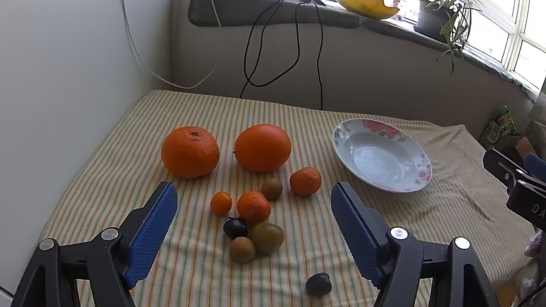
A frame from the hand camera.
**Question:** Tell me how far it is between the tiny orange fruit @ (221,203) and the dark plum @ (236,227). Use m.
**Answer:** 0.032 m

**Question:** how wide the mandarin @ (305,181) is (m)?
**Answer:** 0.040 m

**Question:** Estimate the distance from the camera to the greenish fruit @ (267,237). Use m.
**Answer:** 0.210 m

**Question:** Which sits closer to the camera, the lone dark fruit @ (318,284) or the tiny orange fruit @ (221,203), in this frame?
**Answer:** The lone dark fruit

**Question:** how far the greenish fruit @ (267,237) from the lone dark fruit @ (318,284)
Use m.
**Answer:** 0.068 m

